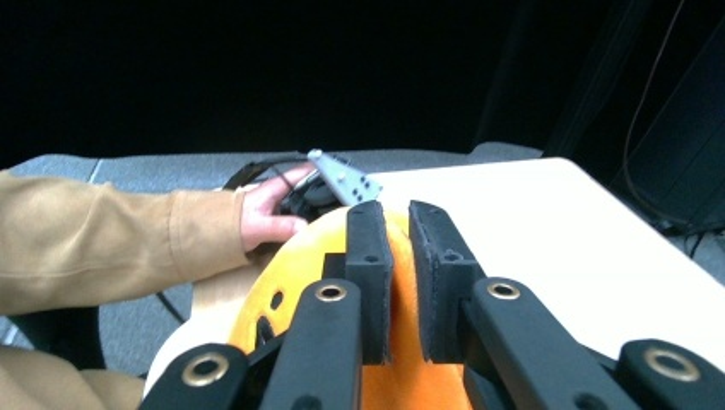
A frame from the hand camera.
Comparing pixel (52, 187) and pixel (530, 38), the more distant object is pixel (530, 38).
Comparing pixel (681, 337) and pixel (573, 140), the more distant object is pixel (573, 140).
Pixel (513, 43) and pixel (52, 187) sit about 1.45m from each other.
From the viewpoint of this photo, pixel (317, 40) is 1.22m away.
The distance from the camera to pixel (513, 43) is 1.37m.
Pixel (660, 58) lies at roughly 1.28m from the camera.
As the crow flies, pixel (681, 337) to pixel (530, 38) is 1.27m.
